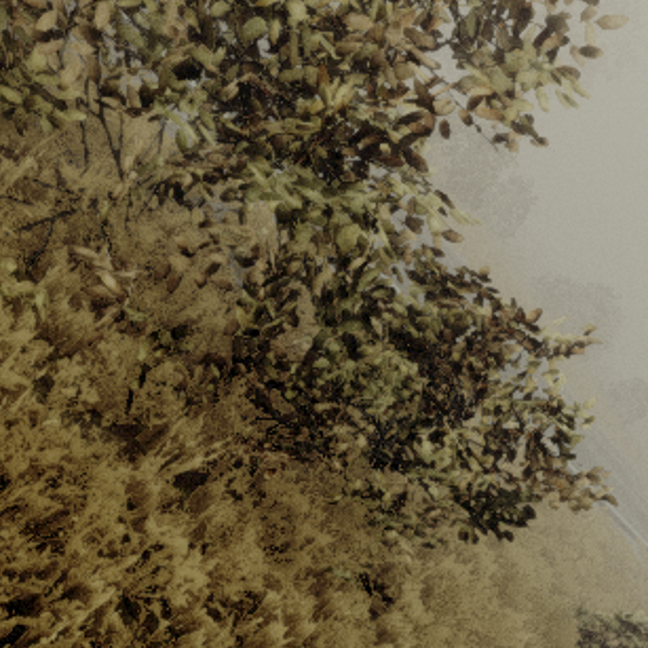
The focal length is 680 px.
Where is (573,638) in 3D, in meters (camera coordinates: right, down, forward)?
(3.14, 3.95, 8.01)

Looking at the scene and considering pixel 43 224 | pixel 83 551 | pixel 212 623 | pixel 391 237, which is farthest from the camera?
pixel 391 237

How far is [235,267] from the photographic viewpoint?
7.19 metres

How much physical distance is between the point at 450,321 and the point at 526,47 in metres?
1.61

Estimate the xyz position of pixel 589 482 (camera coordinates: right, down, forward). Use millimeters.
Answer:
(1728, 1044, 4330)

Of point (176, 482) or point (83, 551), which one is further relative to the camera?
point (176, 482)

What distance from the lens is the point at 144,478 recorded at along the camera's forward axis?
4055 millimetres

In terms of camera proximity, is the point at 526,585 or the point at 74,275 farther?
the point at 526,585

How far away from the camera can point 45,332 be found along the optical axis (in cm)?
435

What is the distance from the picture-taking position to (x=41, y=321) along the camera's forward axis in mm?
4308

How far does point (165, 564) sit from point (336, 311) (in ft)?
5.52

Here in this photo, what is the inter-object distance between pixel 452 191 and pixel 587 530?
18.5m

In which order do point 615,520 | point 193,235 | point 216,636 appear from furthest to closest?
point 615,520 → point 193,235 → point 216,636

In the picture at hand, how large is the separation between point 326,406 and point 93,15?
8.47ft

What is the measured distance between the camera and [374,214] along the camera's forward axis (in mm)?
3812

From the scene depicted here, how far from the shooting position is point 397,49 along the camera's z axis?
4158 mm

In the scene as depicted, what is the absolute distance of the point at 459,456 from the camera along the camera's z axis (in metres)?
4.58

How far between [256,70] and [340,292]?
4.05ft

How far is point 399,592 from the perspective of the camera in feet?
19.3

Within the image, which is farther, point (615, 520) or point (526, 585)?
point (615, 520)

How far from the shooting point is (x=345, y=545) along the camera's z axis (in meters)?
4.76

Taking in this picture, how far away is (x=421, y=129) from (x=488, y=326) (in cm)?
135
